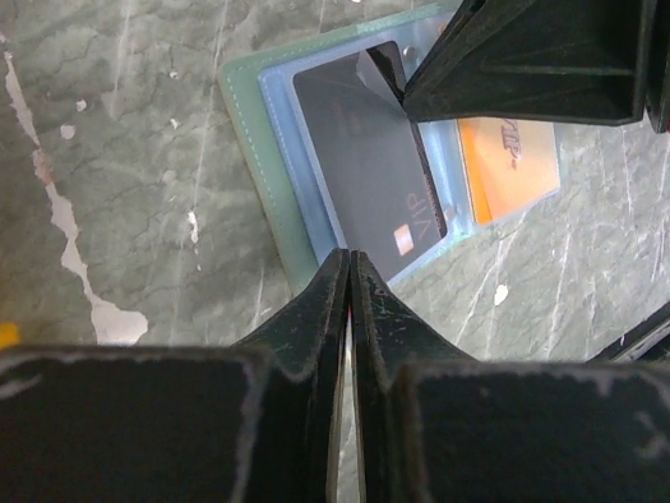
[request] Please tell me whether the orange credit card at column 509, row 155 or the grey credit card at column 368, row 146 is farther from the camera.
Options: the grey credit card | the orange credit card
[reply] the orange credit card
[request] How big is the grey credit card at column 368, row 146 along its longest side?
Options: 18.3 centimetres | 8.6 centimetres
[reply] 8.6 centimetres
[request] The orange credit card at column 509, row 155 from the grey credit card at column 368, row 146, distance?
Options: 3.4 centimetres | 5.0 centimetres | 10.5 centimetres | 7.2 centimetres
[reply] 7.2 centimetres
